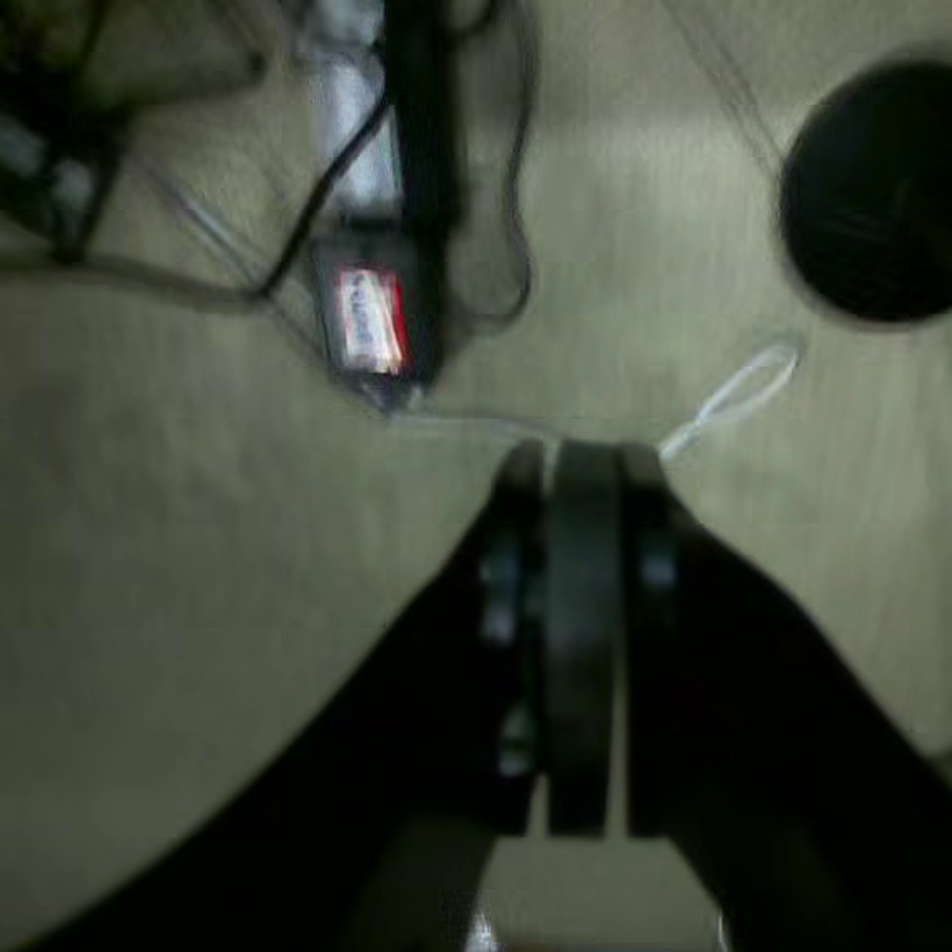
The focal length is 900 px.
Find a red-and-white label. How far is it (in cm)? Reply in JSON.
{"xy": [367, 288], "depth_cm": 74.7}
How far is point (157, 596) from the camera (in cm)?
109.3
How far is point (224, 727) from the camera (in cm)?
123.9
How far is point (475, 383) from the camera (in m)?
0.88
